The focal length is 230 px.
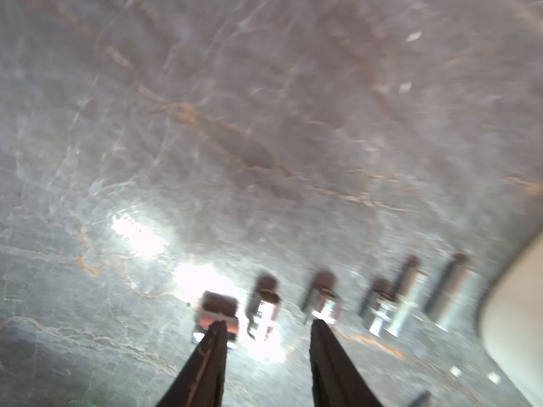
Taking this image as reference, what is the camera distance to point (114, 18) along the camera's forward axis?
11.5 cm

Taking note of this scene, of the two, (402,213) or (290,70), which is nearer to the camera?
(290,70)

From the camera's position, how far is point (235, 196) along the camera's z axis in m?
0.142

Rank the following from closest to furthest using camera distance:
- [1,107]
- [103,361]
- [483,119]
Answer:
1. [1,107]
2. [103,361]
3. [483,119]

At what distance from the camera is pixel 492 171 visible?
0.179m

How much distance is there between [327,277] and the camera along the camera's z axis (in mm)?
165

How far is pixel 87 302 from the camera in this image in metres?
0.135

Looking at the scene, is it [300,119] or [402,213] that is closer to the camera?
[300,119]

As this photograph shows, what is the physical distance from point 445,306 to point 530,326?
47mm

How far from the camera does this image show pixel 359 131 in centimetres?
15.2

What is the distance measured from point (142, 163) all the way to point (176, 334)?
0.344ft

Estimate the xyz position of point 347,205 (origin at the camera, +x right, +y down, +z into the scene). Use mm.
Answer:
(52, 1, 159)

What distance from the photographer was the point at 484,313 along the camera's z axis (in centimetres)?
19.0

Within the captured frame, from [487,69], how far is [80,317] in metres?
0.310

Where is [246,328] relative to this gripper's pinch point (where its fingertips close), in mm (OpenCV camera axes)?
(-16, 32, 63)

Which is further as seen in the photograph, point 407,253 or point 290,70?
point 407,253

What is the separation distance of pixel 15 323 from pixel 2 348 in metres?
0.017

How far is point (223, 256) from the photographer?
14.7cm

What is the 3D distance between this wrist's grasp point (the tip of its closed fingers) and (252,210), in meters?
0.069

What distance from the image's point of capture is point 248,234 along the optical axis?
148 millimetres

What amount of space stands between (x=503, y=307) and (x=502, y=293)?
13 mm

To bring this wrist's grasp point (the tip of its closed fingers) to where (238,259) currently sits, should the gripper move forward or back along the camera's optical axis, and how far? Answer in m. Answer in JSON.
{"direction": "forward", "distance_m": 0.054}

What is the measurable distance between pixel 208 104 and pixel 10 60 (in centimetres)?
9.6

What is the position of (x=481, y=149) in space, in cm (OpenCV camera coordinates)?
(15.7, -3.8, 17.3)

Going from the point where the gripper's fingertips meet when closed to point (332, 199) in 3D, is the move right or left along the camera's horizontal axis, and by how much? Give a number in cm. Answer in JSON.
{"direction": "right", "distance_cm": 4.3}

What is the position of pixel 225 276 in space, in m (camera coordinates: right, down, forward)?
(-0.031, 0.045, 0.150)

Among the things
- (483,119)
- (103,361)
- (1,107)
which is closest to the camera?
(1,107)
